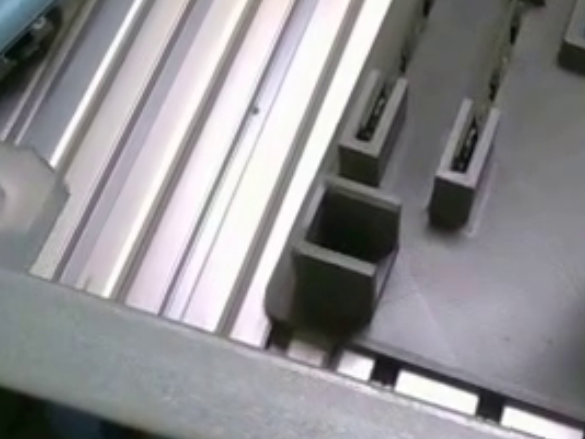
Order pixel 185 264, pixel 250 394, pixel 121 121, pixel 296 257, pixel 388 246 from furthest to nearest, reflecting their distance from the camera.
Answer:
pixel 121 121, pixel 185 264, pixel 388 246, pixel 296 257, pixel 250 394

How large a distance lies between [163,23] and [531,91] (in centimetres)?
15.2

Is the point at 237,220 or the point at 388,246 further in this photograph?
the point at 237,220

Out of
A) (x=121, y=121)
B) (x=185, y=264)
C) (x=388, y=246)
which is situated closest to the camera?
(x=388, y=246)

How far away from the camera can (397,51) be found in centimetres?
33.8

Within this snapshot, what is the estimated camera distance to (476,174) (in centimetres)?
30.4

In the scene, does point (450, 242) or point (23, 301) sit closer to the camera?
point (23, 301)

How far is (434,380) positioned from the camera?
298mm

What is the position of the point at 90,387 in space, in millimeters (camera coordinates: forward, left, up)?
(125, 28, -24)

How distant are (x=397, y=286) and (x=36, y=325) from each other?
198 mm

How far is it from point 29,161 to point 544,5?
25.4 centimetres

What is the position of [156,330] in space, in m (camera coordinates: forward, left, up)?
(0.128, 0.019, -0.016)

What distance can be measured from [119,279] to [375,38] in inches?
5.52

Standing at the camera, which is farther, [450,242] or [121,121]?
[121,121]

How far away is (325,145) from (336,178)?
0.06 metres

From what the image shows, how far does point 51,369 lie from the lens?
0.415 ft

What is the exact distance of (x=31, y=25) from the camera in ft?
1.12

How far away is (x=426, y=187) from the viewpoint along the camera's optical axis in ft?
1.08

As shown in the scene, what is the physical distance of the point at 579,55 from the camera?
1.144 feet

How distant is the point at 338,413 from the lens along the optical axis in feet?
0.40

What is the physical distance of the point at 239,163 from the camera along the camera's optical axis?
347 millimetres

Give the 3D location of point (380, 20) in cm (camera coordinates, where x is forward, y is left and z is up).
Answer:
(37.5, -3.8, 8.2)

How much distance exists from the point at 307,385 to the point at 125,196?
0.23 m
